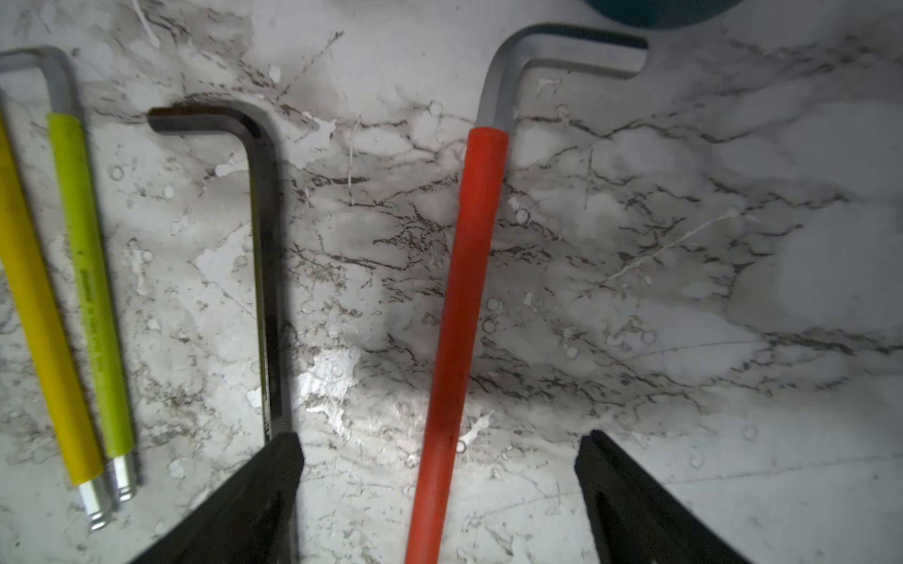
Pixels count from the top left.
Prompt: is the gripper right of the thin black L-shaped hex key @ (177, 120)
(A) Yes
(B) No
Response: (A) Yes

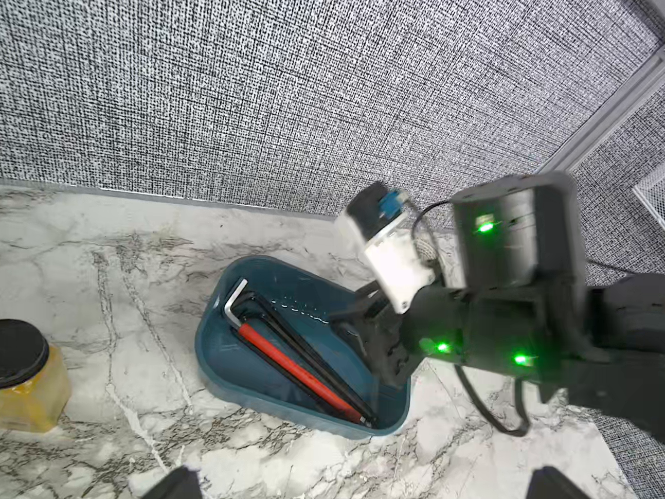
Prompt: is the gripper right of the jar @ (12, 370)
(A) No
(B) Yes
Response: (B) Yes

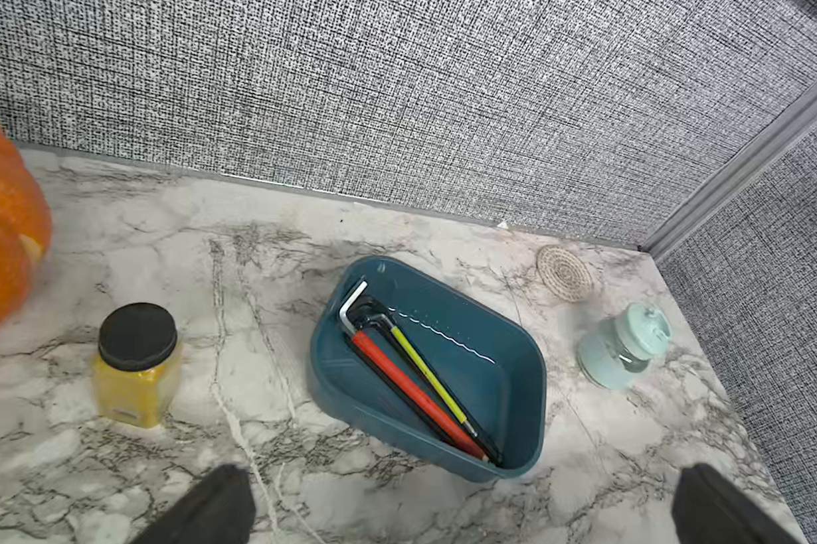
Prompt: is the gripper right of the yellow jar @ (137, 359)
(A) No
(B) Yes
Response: (B) Yes

